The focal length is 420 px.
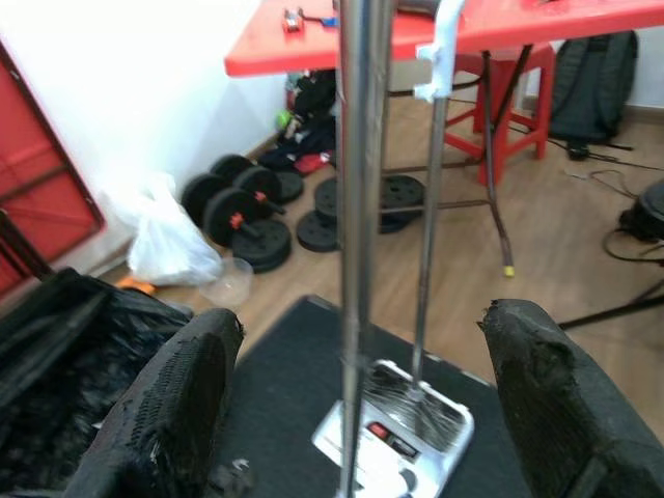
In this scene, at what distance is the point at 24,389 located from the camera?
30.88 inches

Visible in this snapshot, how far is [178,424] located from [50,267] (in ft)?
4.168

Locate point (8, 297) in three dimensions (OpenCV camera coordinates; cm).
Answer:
(-84.3, 12.8, 107.4)

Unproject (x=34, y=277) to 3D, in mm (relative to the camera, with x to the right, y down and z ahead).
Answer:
(-796, 79, 1101)

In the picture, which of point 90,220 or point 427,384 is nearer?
point 427,384

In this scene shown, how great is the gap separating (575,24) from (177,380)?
84.2 centimetres

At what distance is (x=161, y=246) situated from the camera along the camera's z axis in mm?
1269

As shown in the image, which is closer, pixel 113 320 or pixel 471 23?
pixel 471 23

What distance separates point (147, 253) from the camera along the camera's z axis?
1.261 metres

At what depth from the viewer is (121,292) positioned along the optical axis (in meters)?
0.933

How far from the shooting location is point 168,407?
67 mm

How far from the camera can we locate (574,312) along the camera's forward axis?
1.093m

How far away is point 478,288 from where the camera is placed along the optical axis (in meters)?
1.190

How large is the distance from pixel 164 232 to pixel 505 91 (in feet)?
3.627

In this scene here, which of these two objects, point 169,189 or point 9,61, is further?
point 169,189

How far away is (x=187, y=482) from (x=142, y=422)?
0.049 feet

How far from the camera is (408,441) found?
859 millimetres
